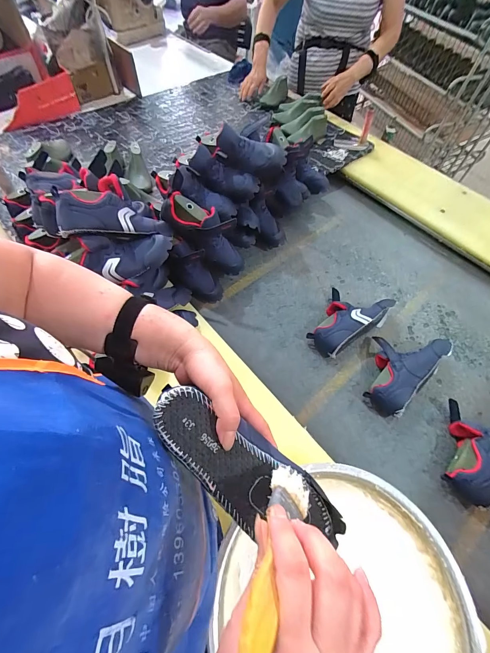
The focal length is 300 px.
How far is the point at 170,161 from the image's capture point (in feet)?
3.261

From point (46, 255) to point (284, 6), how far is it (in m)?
1.562

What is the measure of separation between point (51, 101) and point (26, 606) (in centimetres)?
144.6

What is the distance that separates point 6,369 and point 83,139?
1181 mm

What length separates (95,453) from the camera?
0.177 meters

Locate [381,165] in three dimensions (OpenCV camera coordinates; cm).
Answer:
(48.5, -57.6, 107.2)

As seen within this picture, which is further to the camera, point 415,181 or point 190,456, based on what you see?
point 415,181

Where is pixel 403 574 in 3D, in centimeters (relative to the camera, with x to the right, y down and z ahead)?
(23.3, 36.5, 44.4)

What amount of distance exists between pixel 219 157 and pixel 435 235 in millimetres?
733

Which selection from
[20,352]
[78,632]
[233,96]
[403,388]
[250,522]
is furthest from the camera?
[233,96]

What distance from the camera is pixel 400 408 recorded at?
625mm

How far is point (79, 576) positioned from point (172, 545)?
13.2 centimetres

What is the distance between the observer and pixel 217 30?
1.513m

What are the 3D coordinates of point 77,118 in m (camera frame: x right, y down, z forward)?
(-0.614, -0.759, 1.091)

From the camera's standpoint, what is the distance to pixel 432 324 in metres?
0.801

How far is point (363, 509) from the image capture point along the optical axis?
48.2cm

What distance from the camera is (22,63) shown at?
1.147m

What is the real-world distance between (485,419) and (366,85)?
91.04 inches

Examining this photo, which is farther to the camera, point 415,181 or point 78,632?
point 415,181

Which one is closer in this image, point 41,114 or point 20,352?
point 20,352

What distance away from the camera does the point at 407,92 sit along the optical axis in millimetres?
1839

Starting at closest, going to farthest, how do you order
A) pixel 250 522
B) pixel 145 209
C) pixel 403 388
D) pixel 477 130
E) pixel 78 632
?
pixel 78 632
pixel 250 522
pixel 403 388
pixel 145 209
pixel 477 130

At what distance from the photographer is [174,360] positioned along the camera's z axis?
1.115 ft
